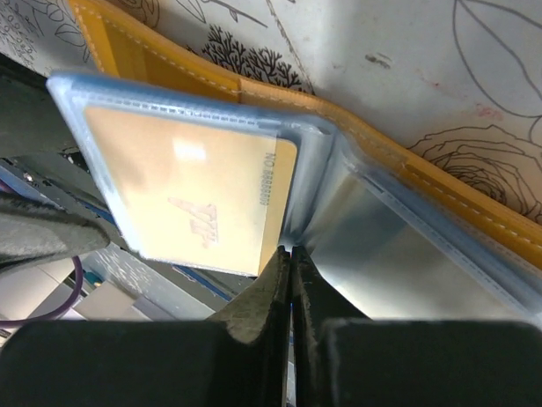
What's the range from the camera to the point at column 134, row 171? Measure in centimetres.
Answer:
10.7
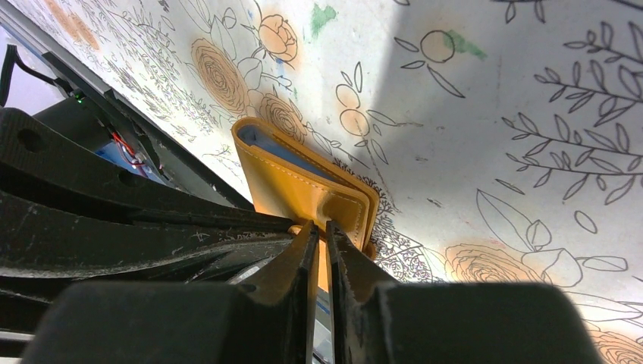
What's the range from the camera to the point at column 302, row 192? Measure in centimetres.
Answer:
14.4
